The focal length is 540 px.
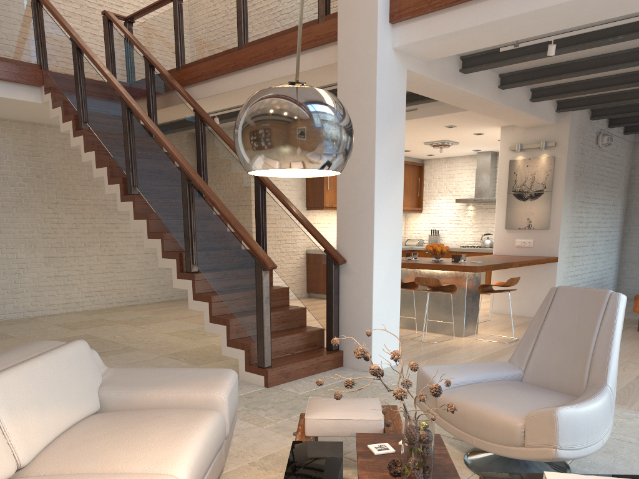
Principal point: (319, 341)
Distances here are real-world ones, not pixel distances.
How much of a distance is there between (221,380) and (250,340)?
6.06 ft

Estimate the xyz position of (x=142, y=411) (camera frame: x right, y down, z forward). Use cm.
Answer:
(-91, 37, 280)

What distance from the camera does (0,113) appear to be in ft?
24.2

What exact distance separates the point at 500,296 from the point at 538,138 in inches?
92.6

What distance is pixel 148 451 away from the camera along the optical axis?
230cm

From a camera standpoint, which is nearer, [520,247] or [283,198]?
[283,198]

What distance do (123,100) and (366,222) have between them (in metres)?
2.86

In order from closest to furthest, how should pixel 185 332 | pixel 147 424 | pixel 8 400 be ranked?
pixel 8 400, pixel 147 424, pixel 185 332

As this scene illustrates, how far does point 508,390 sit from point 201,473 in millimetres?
1787

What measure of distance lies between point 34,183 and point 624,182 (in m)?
9.93

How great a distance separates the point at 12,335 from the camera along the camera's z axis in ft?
22.8

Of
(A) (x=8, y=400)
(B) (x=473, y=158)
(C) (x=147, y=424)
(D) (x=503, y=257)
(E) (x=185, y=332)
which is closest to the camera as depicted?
(A) (x=8, y=400)

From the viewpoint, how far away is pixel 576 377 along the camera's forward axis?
10.2 feet

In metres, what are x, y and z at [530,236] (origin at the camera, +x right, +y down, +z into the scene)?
(3.13, -1.56, 8.09)

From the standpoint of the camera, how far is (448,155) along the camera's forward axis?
451 inches

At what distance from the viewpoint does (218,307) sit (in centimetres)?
508

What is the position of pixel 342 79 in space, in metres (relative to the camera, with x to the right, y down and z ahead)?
(0.20, -2.34, 4.86)

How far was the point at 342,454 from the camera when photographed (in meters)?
2.52

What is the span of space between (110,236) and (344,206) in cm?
553

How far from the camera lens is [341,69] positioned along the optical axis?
15.9 ft

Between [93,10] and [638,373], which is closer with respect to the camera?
[638,373]

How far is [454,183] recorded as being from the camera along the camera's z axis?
11.7 m

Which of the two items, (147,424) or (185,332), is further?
(185,332)
